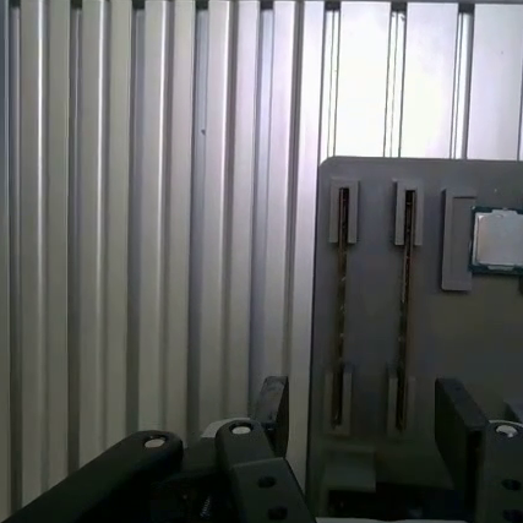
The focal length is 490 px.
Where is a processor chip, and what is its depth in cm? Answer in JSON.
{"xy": [504, 240], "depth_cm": 26.9}
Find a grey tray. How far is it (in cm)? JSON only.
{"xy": [450, 346], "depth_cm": 28.6}
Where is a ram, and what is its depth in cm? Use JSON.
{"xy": [407, 297], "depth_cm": 28.0}
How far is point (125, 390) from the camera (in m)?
0.308
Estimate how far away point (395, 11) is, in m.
0.287
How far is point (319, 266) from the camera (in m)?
0.290
